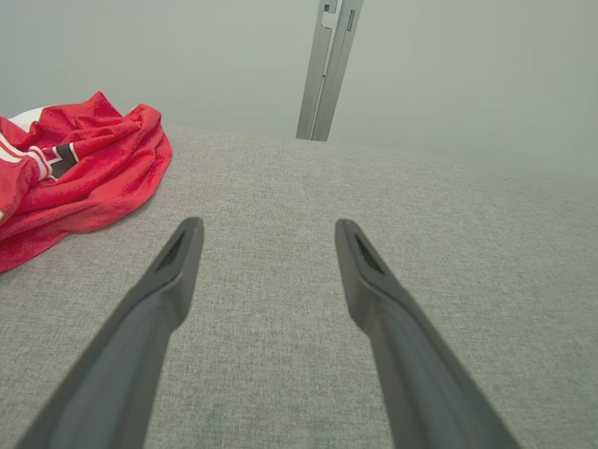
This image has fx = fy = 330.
Q: how far away is the surface at (427, 117) from the camera in this shot
A. 35.1 cm
B. 73.4 cm
A: B. 73.4 cm
Q: What's the range from the camera to the surface at (278, 408)?
A. 16.3 cm
B. 9.1 cm
A: A. 16.3 cm
Q: Which one's further back, the surface at (187, 27) or the surface at (347, 128)?
A. the surface at (347, 128)
B. the surface at (187, 27)
A: A. the surface at (347, 128)
Q: At what distance from the camera does the surface at (332, 58) appear?
A. 131.9 cm
B. 270.4 cm
C. 64.4 cm
A: C. 64.4 cm
